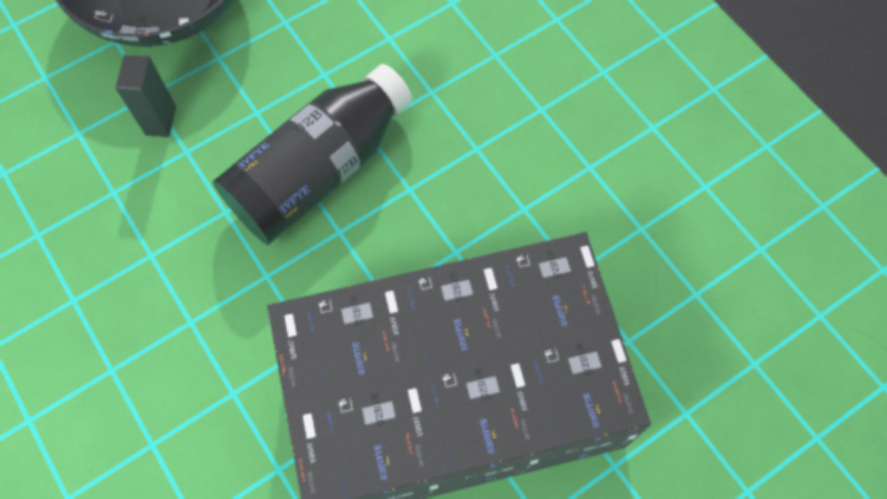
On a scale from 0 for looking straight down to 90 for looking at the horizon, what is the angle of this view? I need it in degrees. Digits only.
22
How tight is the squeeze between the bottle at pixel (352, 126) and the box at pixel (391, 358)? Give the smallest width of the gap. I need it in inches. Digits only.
2
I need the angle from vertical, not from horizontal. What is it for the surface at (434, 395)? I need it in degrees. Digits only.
90
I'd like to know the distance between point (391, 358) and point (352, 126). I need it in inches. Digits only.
6
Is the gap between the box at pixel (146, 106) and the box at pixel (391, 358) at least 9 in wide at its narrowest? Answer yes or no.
No
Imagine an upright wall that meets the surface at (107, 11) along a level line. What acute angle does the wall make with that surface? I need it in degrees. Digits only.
56
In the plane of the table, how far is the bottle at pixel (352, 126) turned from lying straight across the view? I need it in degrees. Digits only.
45
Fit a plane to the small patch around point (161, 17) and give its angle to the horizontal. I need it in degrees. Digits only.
0
